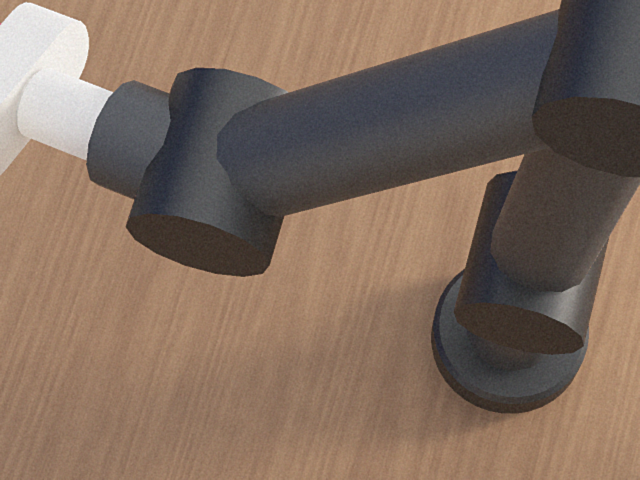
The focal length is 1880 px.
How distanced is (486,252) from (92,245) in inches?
13.62

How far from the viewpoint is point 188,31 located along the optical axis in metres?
1.461

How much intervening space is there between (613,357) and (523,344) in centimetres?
17.0

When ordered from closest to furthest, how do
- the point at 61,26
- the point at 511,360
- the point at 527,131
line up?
1. the point at 527,131
2. the point at 61,26
3. the point at 511,360

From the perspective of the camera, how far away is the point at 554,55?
900 millimetres

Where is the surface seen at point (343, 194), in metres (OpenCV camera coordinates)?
(0.013, -0.025, 1.016)

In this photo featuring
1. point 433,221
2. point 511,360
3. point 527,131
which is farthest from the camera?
point 433,221

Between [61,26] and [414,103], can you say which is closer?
[414,103]

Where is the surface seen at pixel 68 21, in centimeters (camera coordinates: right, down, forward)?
(-15.1, -13.1, 113.1)

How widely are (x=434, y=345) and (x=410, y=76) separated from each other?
42.1 cm

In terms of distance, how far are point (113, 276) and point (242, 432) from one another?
0.153 meters

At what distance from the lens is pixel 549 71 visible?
899 mm

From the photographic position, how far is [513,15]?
146.9 centimetres

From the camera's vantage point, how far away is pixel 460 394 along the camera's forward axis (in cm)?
135.5

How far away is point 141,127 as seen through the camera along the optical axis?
106.6cm

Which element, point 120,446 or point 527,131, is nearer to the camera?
point 527,131

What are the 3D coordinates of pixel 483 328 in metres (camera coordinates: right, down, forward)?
(0.106, 0.057, 1.218)

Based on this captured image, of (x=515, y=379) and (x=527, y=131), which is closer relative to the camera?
(x=527, y=131)

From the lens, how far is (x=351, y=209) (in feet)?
4.631

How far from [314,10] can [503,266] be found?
1.244 ft

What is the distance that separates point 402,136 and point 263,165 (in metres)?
0.093

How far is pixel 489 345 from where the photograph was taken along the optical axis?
1302 mm

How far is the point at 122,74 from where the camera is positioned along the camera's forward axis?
4.749ft
